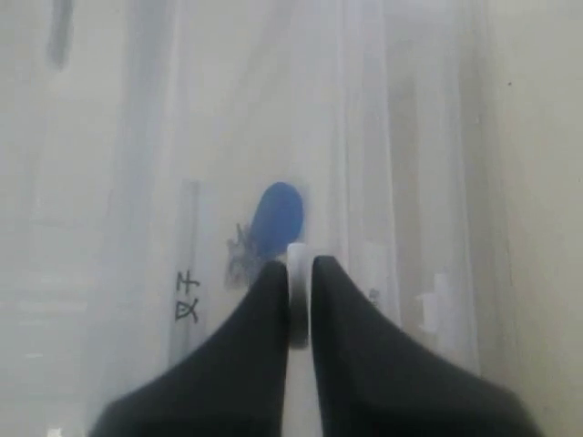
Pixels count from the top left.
**Depth estimate for pixel <490, 146>, please. [centimetres]**
20.4 cm.

**Estimate the distance between the camera and pixel <539, 312>. [centimetres]**
17.1 cm.

**Which is farther away in this picture, pixel <557, 381> or pixel <494, 126>?**
Pixel <494, 126>.

**Does pixel <547, 358> lie beyond 40 cm of the camera? (Y/N)**
N.

**What's the distance from my viewpoint to pixel <455, 54> (centimetres)?**
23.2 cm.

**Judging from the image, how far is pixel <490, 146> from pixel <580, 397> (centimetres)?**
10.5 cm.

**Where along the depth axis is pixel <580, 397>, counting from the camera (centimetres)?**
15.3 cm.

**Estimate the true distance between pixel <455, 54> and pixel <557, 381>. [centimetres]**
15.6 cm.

